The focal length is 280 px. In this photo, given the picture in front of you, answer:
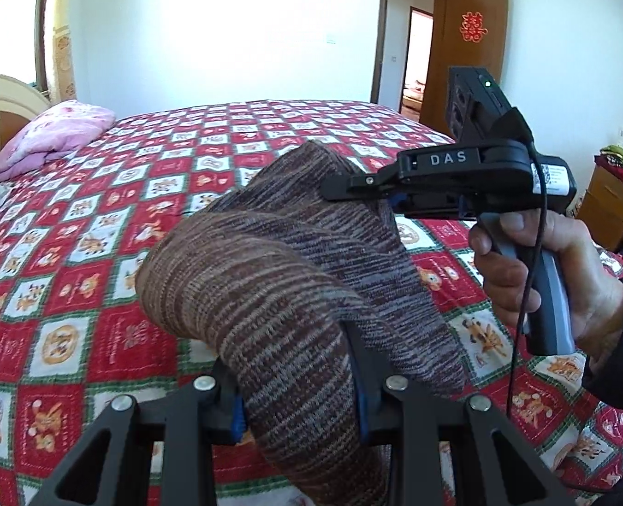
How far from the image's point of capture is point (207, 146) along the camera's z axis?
25.73 inches

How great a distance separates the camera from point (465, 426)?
0.06 m

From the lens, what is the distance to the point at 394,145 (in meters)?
0.75

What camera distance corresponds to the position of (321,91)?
212.8cm

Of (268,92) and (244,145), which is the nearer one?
(244,145)

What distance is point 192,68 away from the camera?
1.67 m

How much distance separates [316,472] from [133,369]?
0.650 ft

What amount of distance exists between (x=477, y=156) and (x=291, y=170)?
0.433 ft

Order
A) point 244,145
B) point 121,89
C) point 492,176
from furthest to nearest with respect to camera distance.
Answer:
point 121,89 > point 244,145 > point 492,176

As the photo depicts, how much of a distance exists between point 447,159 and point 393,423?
13.3 cm

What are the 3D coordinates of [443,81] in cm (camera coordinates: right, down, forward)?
(136.4, -175.5, 225.4)

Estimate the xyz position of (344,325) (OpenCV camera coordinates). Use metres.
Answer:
(0.013, 0.028, 0.105)

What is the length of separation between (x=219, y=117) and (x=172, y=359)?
96.6cm

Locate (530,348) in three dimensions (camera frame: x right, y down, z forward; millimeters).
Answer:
(155, 66, 145)

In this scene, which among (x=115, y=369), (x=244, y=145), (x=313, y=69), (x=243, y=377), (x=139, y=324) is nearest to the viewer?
(x=243, y=377)

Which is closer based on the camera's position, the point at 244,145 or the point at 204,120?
the point at 244,145

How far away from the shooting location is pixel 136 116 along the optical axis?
3.695ft

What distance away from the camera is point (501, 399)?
0.20 metres

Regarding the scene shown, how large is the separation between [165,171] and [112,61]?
6.414 ft

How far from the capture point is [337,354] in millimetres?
90

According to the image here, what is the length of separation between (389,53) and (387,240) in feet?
14.78

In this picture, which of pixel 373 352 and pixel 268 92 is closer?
pixel 373 352

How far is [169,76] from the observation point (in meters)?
1.64
